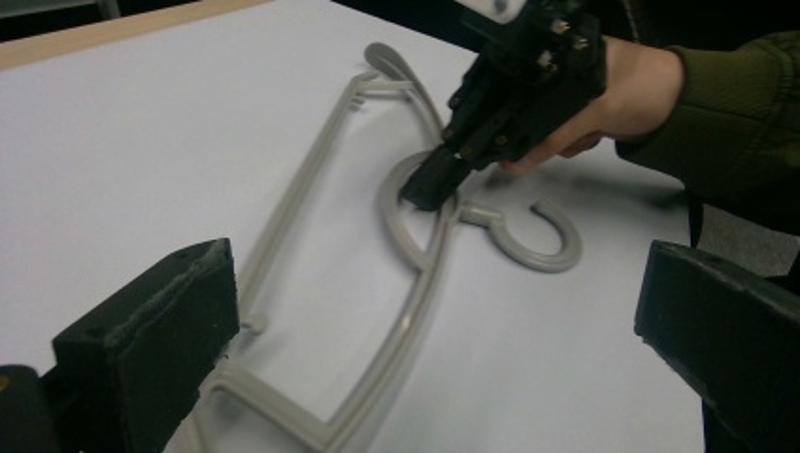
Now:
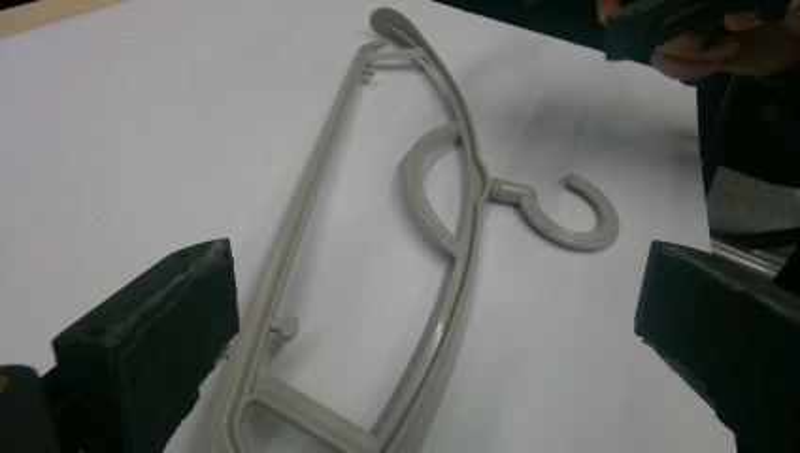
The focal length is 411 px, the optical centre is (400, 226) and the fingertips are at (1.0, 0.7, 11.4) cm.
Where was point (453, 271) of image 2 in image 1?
[419, 282]
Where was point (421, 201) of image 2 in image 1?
[396, 218]
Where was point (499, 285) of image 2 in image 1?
[462, 298]
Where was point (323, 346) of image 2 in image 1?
[292, 343]
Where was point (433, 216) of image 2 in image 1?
[405, 232]
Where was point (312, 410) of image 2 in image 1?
[275, 400]
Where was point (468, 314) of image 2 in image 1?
[431, 321]
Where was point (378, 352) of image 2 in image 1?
[342, 350]
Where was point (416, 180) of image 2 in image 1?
[392, 199]
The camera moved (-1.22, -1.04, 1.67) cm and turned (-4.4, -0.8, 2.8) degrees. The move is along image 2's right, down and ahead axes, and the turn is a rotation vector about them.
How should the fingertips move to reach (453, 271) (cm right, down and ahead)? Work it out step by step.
In image 1: (419, 282)
Lens distortion: small
Corrected for the turn = (419, 282) rotated by (4.4, 0.8, -2.8) degrees = (427, 249)
Shift in x = 427 − 453 = -26 px
Pixels from centre = 427 − 400 = 27 px
Depth = (focal length × move right − pixels from centre × move ahead) / shift = (411 × (-1.22) − 27 × 1.67) / (-26) = (-501.42 − 45.09) / (-26) = -546.51 / (-26) = 21.0 cm
Right of the camera = (x − centre x) × depth / focal length = (453 − 400) × 21.0 / 411 = 2.7 cm
Down from the camera = (y − centre y) × depth / focal length = (271 − 226) × 21.0 / 411 = 2.3 cm
From the fingertips = (right, down, depth) − fingertips = (2.7, 2.3, 21.0) − (1.0, 0.7, 11.4) = (1.7, 1.6, 9.6) cm
Between the fingers? no
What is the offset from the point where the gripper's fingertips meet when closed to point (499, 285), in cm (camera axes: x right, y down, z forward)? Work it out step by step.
In image 1: (462, 298)
Lens distortion: small
Corrected for the turn = (462, 298) rotated by (4.4, 0.8, -2.8) degrees = (470, 263)
Shift in x = 470 − 499 = -29 px
Pixels from centre = 470 − 400 = 70 px
Depth = (focal length × move right − pixels from centre × move ahead) / shift = (411 × (-1.22) − 70 × 1.67) / (-29) = (-501.42 − 116.9) / (-29) = -618.32 / (-29) = 21.3 cm
Right of the camera = (x − centre x) × depth / focal length = (499 − 400) × 21.3 / 411 = 5.1 cm
Down from the camera = (y − centre y) × depth / focal length = (285 − 226) × 21.3 / 411 = 3.1 cm
From the fingertips = (right, down, depth) − fingertips = (5.1, 3.1, 21.3) − (1.0, 0.7, 11.4) = (4.1, 2.4, 9.9) cm
Between the fingers? no
